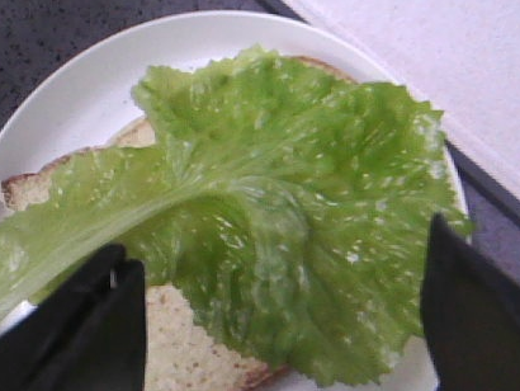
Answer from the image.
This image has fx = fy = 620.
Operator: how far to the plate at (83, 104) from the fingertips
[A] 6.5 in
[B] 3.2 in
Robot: [A]
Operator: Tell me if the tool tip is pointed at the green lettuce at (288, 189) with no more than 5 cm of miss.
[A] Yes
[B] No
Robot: [A]
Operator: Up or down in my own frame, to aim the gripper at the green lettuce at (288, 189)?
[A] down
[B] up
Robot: [A]
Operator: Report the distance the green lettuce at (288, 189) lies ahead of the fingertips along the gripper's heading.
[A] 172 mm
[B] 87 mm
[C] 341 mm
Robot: [B]
